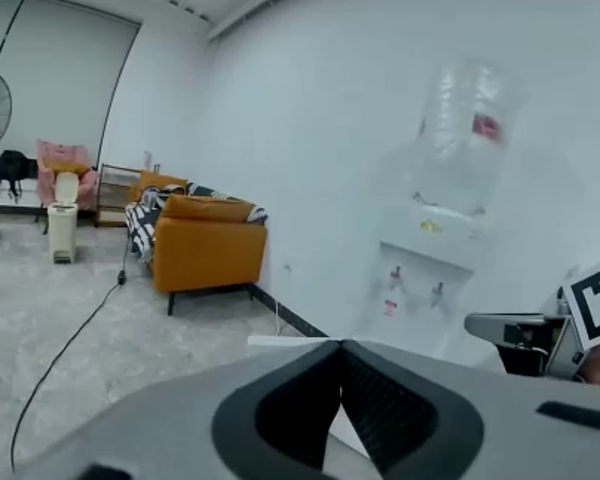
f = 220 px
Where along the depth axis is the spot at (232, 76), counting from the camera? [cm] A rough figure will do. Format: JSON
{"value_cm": 207}
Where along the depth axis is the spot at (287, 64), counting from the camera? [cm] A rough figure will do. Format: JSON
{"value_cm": 146}
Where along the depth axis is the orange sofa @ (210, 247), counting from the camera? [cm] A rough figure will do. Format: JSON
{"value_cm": 128}
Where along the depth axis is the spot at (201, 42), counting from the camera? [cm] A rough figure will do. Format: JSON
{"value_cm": 247}
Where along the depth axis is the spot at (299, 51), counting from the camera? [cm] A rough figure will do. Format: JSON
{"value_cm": 138}
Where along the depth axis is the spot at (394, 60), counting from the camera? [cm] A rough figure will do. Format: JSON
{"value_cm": 89}
